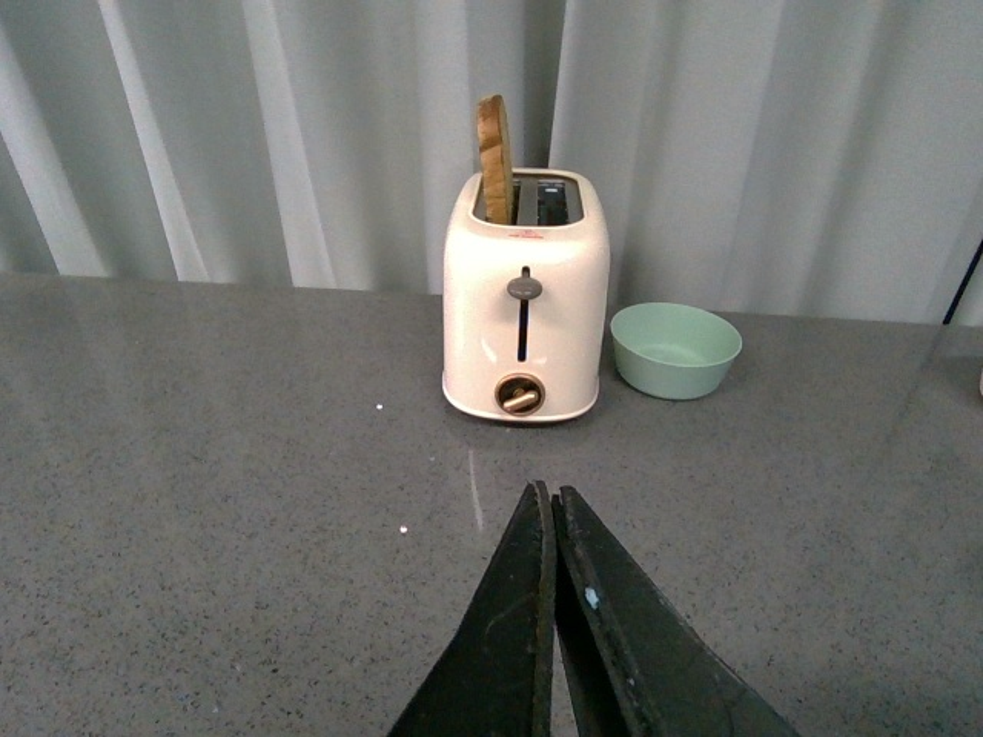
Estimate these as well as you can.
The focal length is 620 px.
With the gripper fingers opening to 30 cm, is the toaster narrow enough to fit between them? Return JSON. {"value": true}
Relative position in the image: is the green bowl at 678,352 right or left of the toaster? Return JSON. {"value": "right"}
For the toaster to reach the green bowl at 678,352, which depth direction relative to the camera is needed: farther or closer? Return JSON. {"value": "farther"}
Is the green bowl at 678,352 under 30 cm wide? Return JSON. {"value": true}
